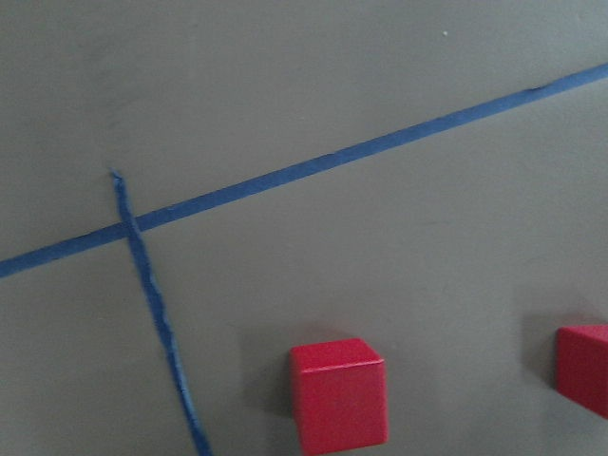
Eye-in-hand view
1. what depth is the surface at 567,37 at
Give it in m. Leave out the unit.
0.327
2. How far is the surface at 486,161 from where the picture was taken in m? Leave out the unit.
0.318
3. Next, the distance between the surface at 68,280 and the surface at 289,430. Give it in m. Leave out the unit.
0.173
